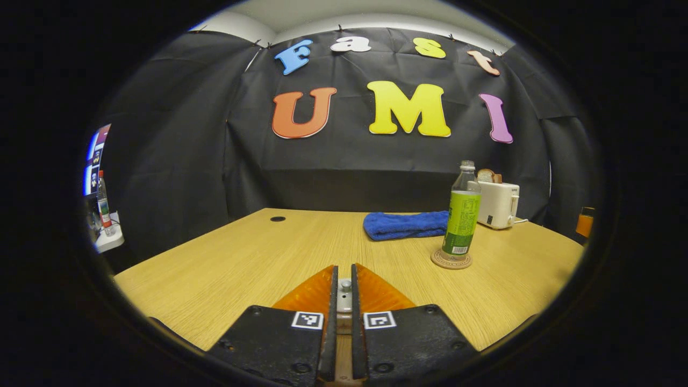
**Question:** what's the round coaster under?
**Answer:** the bottle with the green label

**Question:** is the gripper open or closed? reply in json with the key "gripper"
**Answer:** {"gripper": "closed"}

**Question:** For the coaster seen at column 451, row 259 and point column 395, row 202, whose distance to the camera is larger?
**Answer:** point column 395, row 202

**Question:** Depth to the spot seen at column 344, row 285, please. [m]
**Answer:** 0.114

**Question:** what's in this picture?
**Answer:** a fisheye view of a gripper with orange fingers in front of a wooden table holding a bottle with a green label, a blue cloth and a white toaster, with colourful letters on a black backdrop behind.

